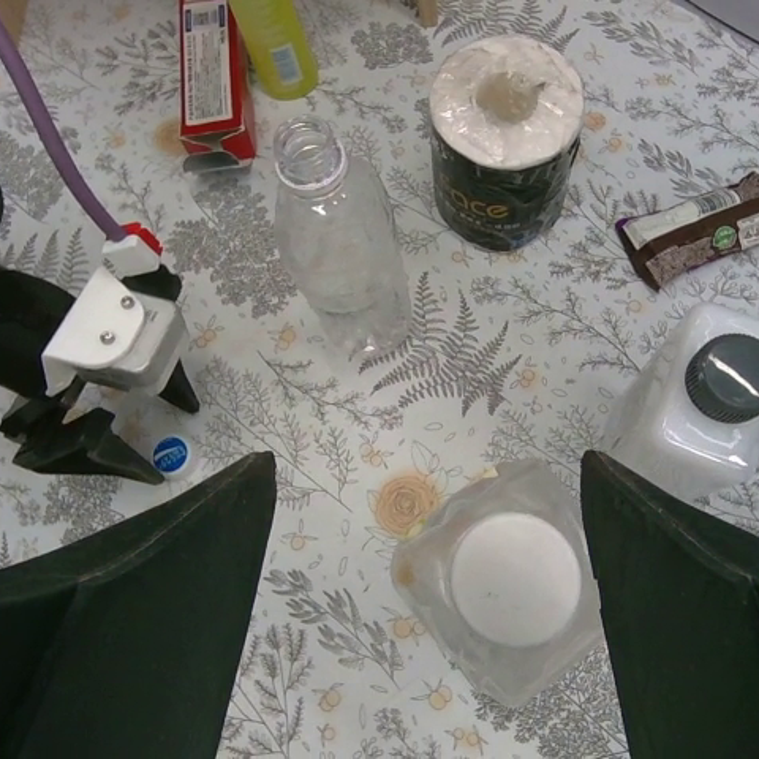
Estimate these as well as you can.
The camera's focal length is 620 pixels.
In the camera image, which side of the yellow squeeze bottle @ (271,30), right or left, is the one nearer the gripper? Right
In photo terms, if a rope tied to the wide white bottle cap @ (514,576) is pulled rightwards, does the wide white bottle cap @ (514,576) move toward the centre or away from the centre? Away from the centre
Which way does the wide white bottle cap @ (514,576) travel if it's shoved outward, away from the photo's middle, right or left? Right
